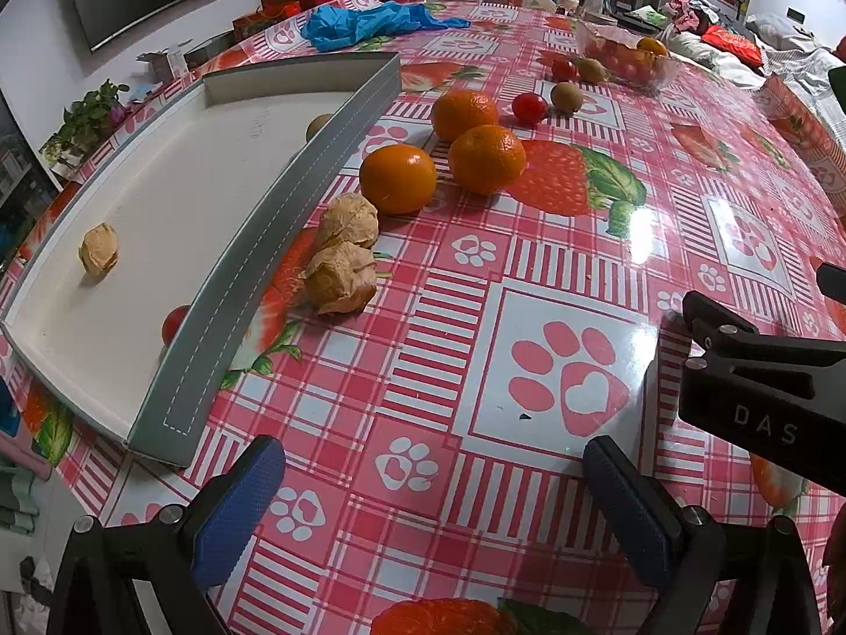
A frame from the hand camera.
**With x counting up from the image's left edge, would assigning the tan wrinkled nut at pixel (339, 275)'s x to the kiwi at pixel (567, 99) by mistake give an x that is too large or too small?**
too small

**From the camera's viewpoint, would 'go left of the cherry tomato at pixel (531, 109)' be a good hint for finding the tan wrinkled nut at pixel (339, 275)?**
yes

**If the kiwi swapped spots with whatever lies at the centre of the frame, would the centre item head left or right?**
right

